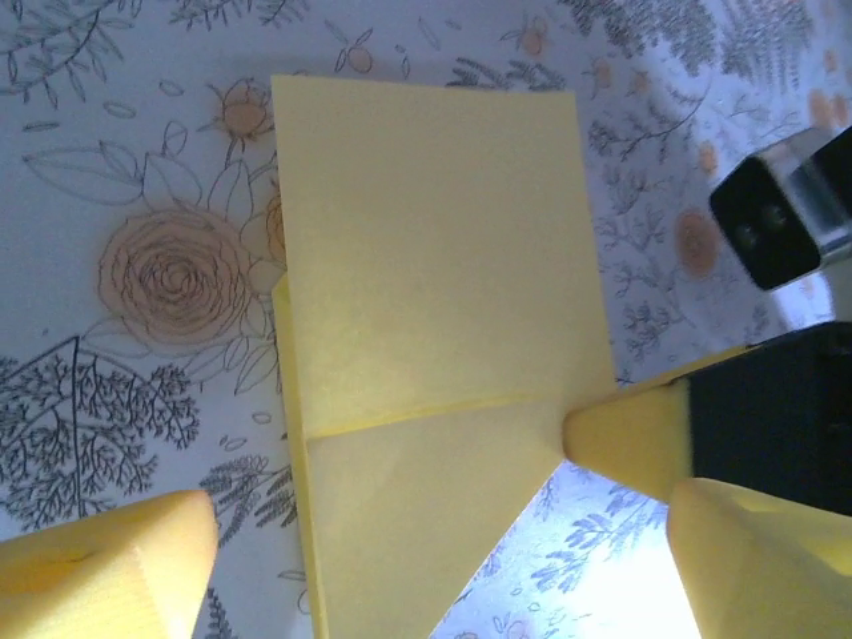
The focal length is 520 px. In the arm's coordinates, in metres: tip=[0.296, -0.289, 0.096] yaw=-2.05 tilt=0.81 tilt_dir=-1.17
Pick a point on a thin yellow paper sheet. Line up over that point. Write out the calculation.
Thin yellow paper sheet: pixel (442, 320)
Spot straight below the gripper: (317, 470)
Offset right in the image ≈ 0.036 m
Offset up in the image ≈ 0.043 m
Image right, in the arm's axes = (cos(yaw), sin(yaw)) = (cos(-2.05), sin(-2.05)) = (-0.461, -0.887)
Image up, in the arm's axes = (-sin(yaw), cos(yaw)) = (0.887, -0.461)
Move = offset right · image right + offset up · image up = 0.036 · (-0.461, -0.887) + 0.043 · (0.887, -0.461) = (0.022, -0.052) m
Goal = tip + move = (0.296, -0.289) + (0.022, -0.052) = (0.318, -0.341) m
Distance to move = √(0.022² + (-0.052)²) = 0.056 m
Lined up before the move (within 0.02 m)? 0.056 ≥ 0.02, so no
